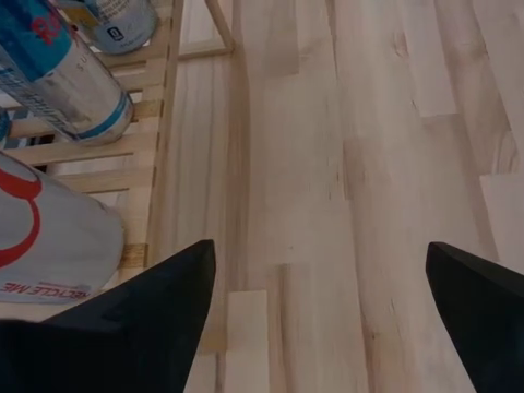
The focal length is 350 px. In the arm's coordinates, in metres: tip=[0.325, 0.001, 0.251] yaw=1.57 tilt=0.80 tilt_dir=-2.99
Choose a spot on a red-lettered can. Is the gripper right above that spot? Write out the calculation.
Red-lettered can: at (35, 236)
Where the gripper would land: (352, 332)
Error right in the image ≈ -0.126 m
Error up in the image ≈ 0.021 m
Image right, in the arm's axes = (cos(yaw), sin(yaw)) = (cos(1.57), sin(1.57)) = (0.001, 1.000)
Image up, in the arm's axes = (-sin(yaw), cos(yaw)) = (-1.000, 0.001)
Move = error right × image right + error up × image up = -0.126 × (0.001, 1.000) + 0.021 × (-1.000, 0.001) = (-0.021, -0.126) m
Goal = tip + move = (0.325, 0.001) + (-0.021, -0.126) = (0.304, -0.125) m
Length of the move = √((-0.021)² + (-0.126)²) = 0.128 m
Lined up (within 0.02 m)? 0.128 ≥ 0.02, so no
